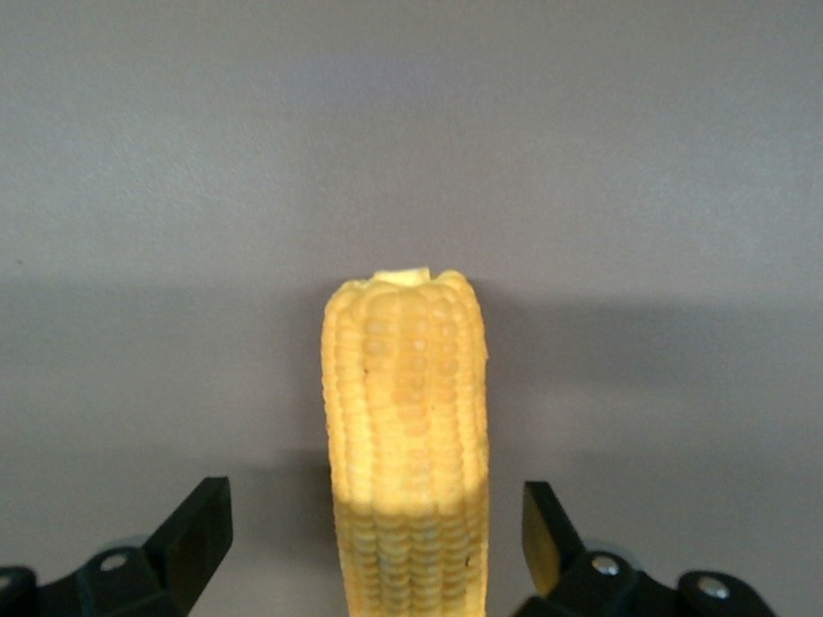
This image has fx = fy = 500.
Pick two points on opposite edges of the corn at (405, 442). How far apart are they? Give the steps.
Real span: about 4.7 cm
Opposite edges: (328, 444), (487, 441)
Apparent span = sqrt((487 - 328)^2 + (444 - 441)^2) = 159 px
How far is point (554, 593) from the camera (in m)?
0.09
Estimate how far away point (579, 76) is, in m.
0.17
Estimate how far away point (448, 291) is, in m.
0.14
